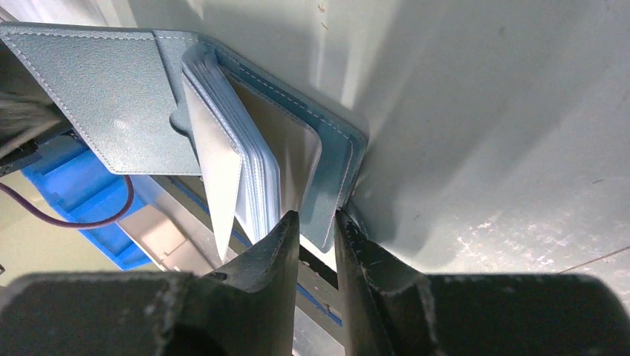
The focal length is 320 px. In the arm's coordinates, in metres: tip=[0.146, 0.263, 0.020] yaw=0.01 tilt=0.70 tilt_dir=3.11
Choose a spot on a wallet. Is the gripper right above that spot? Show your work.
Wallet: at (108, 70)
Spot straight below the gripper: (316, 216)
Gap right in the image ~ -0.090 m
Gap up in the image ~ 0.054 m
Image right, in the arm's axes = (cos(yaw), sin(yaw)) = (cos(0.01), sin(0.01)) = (1.000, 0.010)
Image up, in the arm's axes = (-sin(yaw), cos(yaw)) = (-0.010, 1.000)
Move = gap right * image right + gap up * image up = -0.090 * (1.000, 0.010) + 0.054 * (-0.010, 1.000) = (-0.091, 0.053) m
Goal = tip + move = (0.146, 0.263) + (-0.091, 0.053) = (0.055, 0.316) m
Length of the move = sqrt((-0.091)**2 + 0.053**2) = 0.105 m
Lined up (within 0.02 m)? 0.105 >= 0.02, so no
